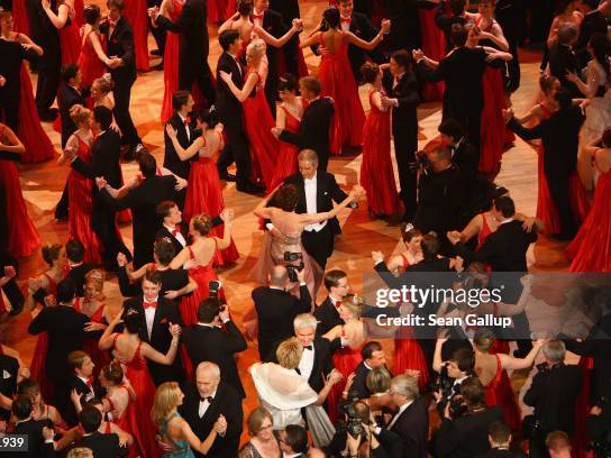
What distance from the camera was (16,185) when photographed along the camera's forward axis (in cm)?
1798

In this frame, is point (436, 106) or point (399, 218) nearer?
point (399, 218)

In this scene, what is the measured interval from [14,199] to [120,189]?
175 cm

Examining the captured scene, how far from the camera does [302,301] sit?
46.4ft

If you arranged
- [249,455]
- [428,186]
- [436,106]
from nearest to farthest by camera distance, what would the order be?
1. [249,455]
2. [428,186]
3. [436,106]

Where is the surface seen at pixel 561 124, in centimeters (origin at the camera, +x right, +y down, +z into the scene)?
(203, -83, 1755)

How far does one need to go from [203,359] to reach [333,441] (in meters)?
1.43

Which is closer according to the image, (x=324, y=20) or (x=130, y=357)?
(x=130, y=357)

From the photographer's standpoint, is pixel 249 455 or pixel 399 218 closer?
pixel 249 455

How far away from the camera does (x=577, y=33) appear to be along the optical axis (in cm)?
1988

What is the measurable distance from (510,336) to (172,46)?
7.81 metres

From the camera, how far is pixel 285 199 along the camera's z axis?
50.6 ft

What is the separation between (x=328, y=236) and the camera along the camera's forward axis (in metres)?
16.4

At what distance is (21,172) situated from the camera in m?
20.9

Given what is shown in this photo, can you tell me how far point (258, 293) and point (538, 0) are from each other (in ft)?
37.7

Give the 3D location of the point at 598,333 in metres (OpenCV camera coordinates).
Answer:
(1.73, 0.62, 13.08)

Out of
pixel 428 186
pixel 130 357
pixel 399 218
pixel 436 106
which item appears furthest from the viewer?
pixel 436 106

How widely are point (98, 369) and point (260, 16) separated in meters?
7.10

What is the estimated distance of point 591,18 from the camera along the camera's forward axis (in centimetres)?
2049

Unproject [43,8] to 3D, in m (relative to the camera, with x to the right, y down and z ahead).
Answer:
(-2.62, -2.21, 22.09)

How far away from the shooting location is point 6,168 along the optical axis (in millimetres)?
17831

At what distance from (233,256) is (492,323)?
3831 mm

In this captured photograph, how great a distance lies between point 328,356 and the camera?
13.2 meters
